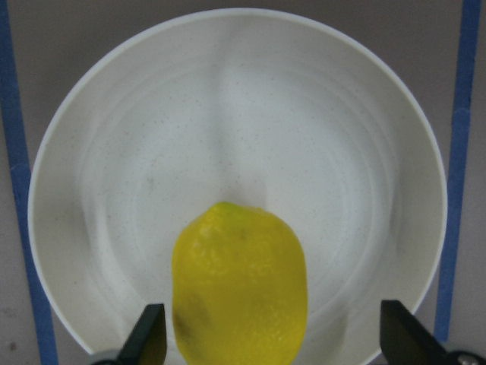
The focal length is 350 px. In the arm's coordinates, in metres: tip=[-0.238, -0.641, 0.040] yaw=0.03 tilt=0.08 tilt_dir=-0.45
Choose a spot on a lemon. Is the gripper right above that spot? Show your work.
Lemon: at (240, 293)
Going straight down, the gripper lands at: (270, 309)
Error right in the picture ≈ -0.014 m
Error up in the picture ≈ 0.019 m
Picture right, in the arm's axes = (cos(yaw), sin(yaw)) = (cos(0.03), sin(0.03)) = (1.000, 0.030)
Picture up, in the arm's axes = (-sin(yaw), cos(yaw)) = (-0.030, 1.000)
Move = error right × picture right + error up × picture up = -0.014 × (1.000, 0.030) + 0.019 × (-0.030, 1.000) = (-0.015, 0.019) m
Target = tip + move = (-0.238, -0.641) + (-0.015, 0.019) = (-0.253, -0.622) m
Distance to move = √((-0.015)² + 0.019²) = 0.024 m
Lined up (within 0.02 m)? 0.024 ≥ 0.02, so no
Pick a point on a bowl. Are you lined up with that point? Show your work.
Bowl: at (248, 106)
Going straight down, the gripper lands at: (270, 309)
Error right in the picture ≈ -0.005 m
Error up in the picture ≈ 0.092 m
Picture right, in the arm's axes = (cos(yaw), sin(yaw)) = (cos(0.03), sin(0.03)) = (1.000, 0.030)
Picture up, in the arm's axes = (-sin(yaw), cos(yaw)) = (-0.030, 1.000)
Move = error right × picture right + error up × picture up = -0.005 × (1.000, 0.030) + 0.092 × (-0.030, 1.000) = (-0.008, 0.092) m
Target = tip + move = (-0.238, -0.641) + (-0.008, 0.092) = (-0.246, -0.549) m
Distance to move = √((-0.008)² + 0.092²) = 0.092 m
Lined up (within 0.02 m)? 0.092 ≥ 0.02, so no
